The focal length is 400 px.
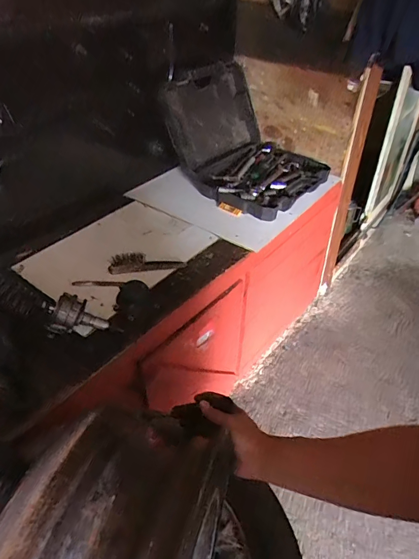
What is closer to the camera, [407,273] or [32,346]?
[32,346]

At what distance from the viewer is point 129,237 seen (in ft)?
4.242

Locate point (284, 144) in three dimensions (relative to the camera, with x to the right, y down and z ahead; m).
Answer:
(0.306, -0.553, 1.653)

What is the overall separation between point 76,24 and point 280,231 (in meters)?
0.833

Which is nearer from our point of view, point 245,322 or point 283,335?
point 245,322

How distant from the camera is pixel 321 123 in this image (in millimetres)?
1489

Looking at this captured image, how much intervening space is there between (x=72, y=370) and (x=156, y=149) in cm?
81.7

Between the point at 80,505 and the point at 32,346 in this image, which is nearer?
the point at 80,505

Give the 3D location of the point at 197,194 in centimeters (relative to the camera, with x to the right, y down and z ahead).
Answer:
(-4.2, -30.2, 143.0)

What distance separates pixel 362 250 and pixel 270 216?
1096 mm

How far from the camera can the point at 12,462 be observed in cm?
66.9

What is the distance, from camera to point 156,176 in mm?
1428

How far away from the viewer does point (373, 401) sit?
1.589 meters

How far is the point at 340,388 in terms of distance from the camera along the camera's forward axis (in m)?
1.623

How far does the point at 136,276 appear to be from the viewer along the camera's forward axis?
1.099 meters

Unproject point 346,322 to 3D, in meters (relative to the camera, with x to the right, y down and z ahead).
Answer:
(0.640, 0.202, 1.884)

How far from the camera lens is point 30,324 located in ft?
2.906

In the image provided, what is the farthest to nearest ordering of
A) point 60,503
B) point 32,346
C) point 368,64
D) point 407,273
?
point 407,273 > point 368,64 > point 32,346 > point 60,503

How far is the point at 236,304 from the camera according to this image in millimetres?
1373

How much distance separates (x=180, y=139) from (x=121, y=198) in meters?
0.294

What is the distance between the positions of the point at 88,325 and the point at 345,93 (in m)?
1.129

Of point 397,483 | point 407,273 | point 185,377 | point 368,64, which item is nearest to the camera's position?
point 397,483

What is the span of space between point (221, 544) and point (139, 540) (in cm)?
34.5
